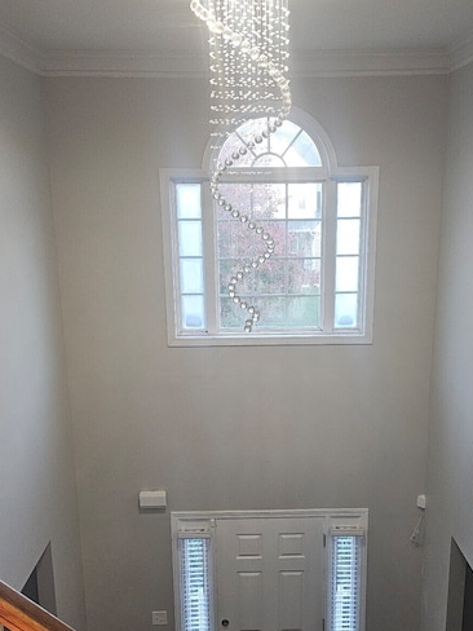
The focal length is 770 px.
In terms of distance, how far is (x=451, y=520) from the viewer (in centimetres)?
538

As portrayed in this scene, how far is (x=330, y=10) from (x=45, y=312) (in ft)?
8.98

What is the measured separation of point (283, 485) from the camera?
624 cm

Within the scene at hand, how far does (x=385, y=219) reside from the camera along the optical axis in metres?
5.85

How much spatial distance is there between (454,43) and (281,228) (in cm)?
176

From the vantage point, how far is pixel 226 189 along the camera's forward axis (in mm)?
5982

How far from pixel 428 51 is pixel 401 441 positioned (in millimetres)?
2931

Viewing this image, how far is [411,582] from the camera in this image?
6330 mm

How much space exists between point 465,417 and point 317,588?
2.31 m

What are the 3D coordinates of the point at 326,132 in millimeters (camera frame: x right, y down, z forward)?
(667, -1336, 5802)

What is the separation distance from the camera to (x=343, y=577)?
20.9 feet

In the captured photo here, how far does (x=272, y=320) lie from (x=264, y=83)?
226cm

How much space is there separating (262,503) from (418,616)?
1.70 metres

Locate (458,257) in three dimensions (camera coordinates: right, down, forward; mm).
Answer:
(1547, -396, 5357)

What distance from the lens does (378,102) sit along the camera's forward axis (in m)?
5.76

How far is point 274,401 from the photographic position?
6.11 m

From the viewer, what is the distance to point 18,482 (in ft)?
15.5

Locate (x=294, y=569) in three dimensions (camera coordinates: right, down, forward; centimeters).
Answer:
(49, 217, 638)
